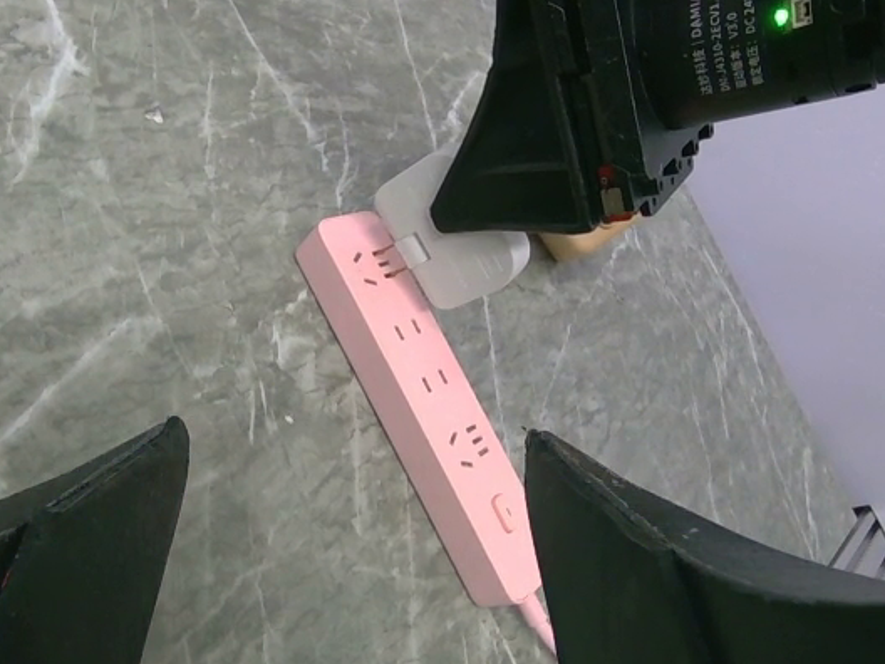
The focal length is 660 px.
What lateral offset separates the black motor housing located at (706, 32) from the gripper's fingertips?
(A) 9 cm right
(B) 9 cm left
A
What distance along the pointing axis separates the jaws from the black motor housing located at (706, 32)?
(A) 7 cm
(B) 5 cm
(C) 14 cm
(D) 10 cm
D
